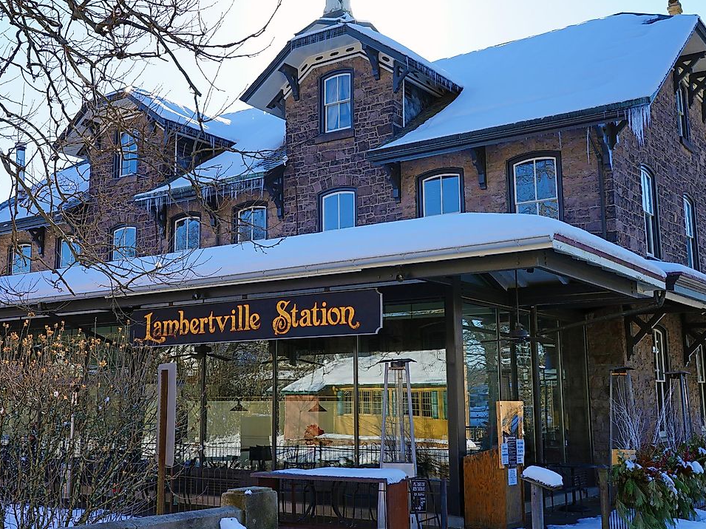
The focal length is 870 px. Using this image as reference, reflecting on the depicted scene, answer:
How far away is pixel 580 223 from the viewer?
14.5 m

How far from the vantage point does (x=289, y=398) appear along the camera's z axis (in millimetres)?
12847

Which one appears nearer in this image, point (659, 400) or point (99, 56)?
point (99, 56)

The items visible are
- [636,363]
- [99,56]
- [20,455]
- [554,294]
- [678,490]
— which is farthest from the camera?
[636,363]

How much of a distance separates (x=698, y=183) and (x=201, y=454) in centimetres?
1254

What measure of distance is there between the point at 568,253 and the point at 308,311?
3.40 meters

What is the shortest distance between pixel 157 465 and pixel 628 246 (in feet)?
28.6

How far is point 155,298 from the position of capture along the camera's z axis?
1286cm

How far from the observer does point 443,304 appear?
1165 cm

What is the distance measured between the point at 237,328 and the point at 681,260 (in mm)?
10252

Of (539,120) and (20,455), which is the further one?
(539,120)

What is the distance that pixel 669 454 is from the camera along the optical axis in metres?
11.1

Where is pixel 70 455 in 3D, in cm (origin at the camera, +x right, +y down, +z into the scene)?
(-298, 201, 905)

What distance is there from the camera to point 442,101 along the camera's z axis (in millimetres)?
17678

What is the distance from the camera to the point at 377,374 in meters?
12.2

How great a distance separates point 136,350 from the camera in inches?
493

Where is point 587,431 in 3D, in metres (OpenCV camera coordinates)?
(3.91, 2.79, 14.76)

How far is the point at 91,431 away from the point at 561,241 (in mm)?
5532

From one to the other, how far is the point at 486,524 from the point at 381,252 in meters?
3.44

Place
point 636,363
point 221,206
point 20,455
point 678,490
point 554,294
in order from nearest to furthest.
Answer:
point 221,206, point 20,455, point 678,490, point 554,294, point 636,363

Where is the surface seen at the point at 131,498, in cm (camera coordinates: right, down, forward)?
(-249, 263, 970)

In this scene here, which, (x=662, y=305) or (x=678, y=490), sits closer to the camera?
(x=678, y=490)

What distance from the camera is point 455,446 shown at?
10.8m
